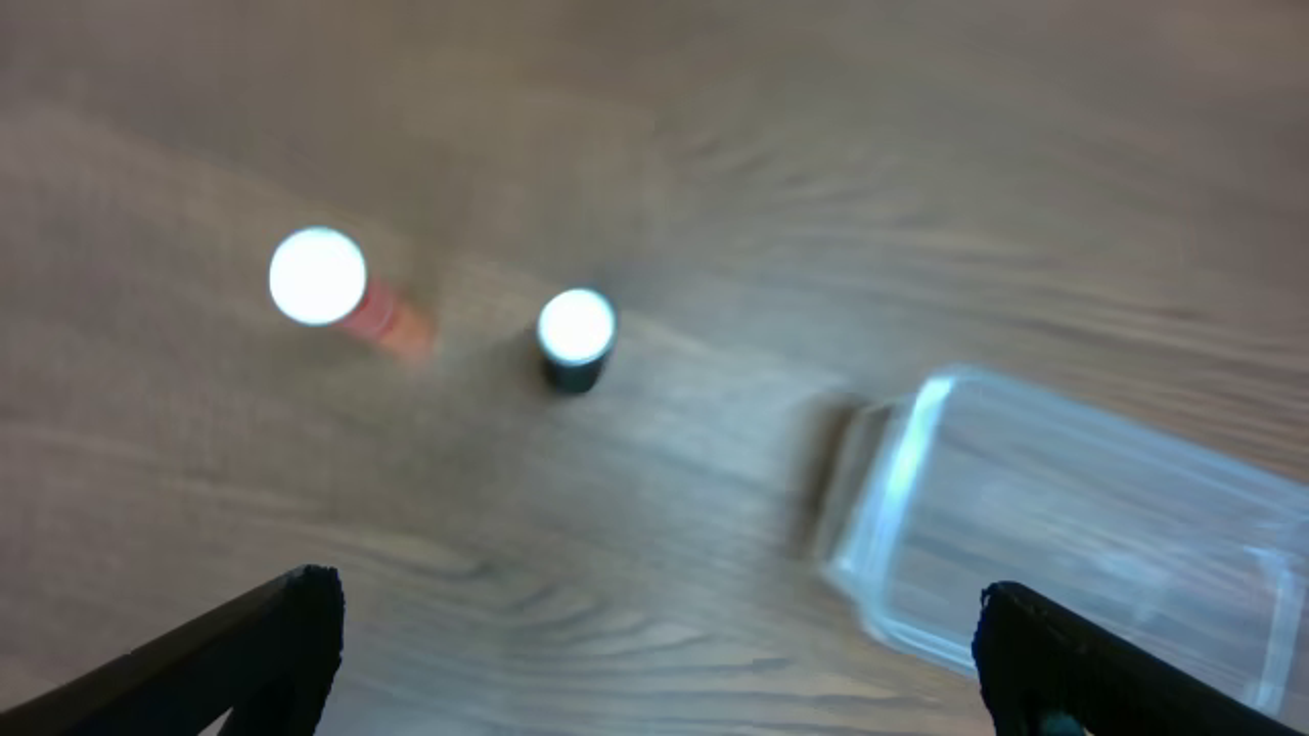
i need the depth for the container at (1003, 483)
Measure in inches.

15.9

i need the depth for the white cap at (316, 268)
Measure in inches.

9.6

Width of the white cap at (316, 268) please. Measure in inches.

1.3

